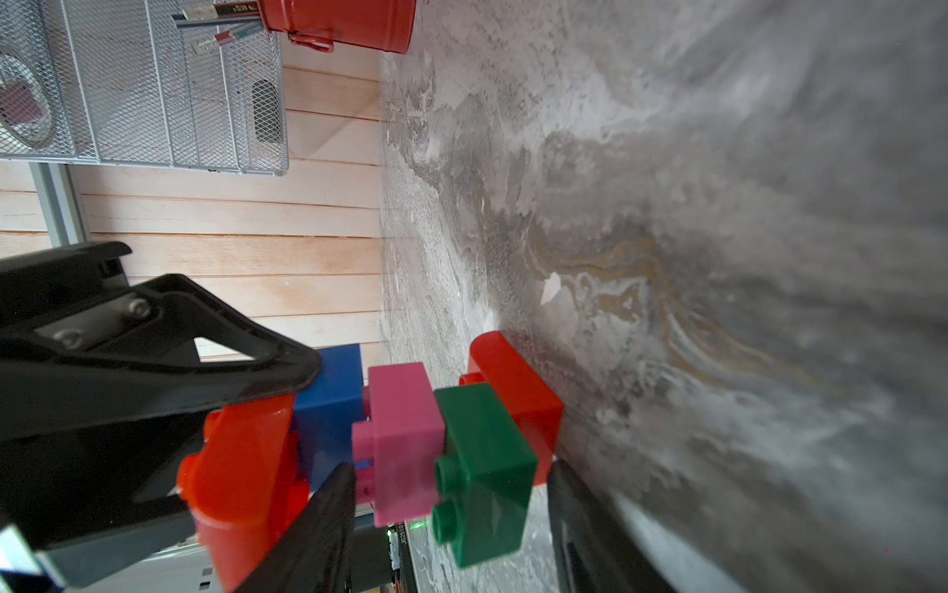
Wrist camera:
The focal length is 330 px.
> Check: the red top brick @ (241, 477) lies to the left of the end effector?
Yes.
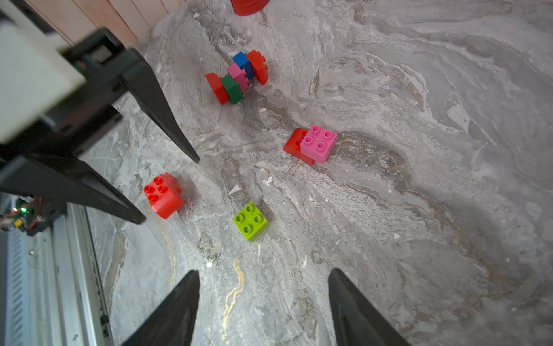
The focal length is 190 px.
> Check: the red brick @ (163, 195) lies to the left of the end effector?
Yes.
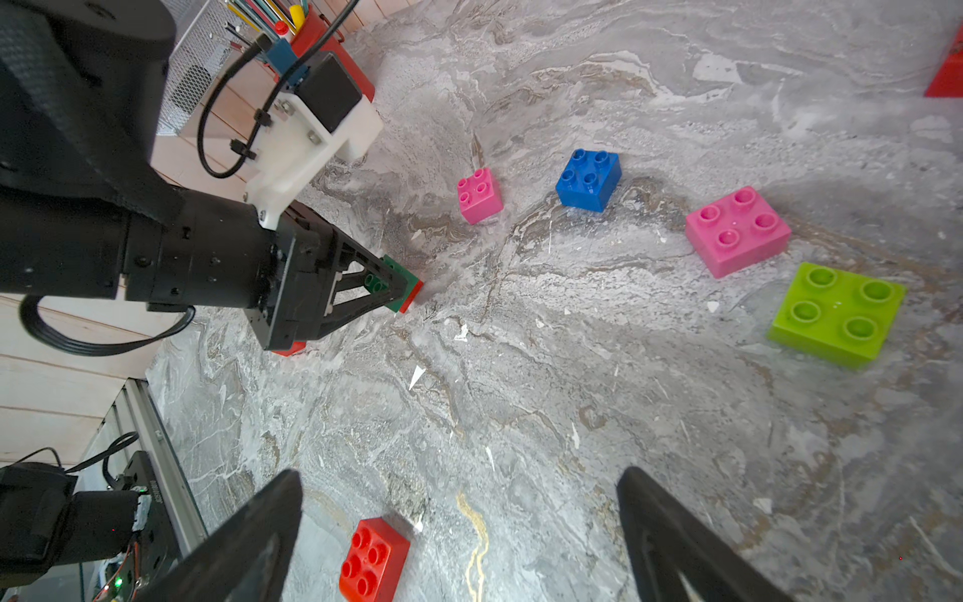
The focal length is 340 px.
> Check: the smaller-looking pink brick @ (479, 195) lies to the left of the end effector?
No.
